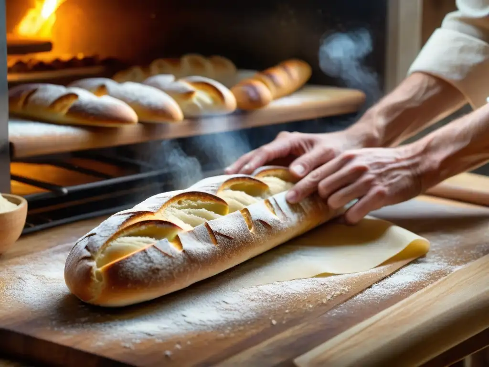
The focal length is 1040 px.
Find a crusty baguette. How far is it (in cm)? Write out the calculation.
Location: (187, 237)
Edges: (64, 278), (317, 196)
Size in pixels = √((317 - 64)² + (278 - 196)²) = 266 px
Physical size ≈ 39.1 cm
Distance = focal length × physical size / size in pixels = 1040 × 39.1 / 266 = 152.9 cm
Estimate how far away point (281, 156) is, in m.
1.905
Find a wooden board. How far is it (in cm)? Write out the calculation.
Location: (148, 132)
Edges: (11, 144), (363, 100)
Size in pixels = √((363 - 11)² + (144 - 100)²) = 355 px
Physical size ≈ 64.5 cm
Distance = focal length × physical size / size in pixels = 1040 × 64.5 / 355 = 189.0 cm
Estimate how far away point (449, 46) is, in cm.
197.3
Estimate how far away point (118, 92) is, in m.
1.890
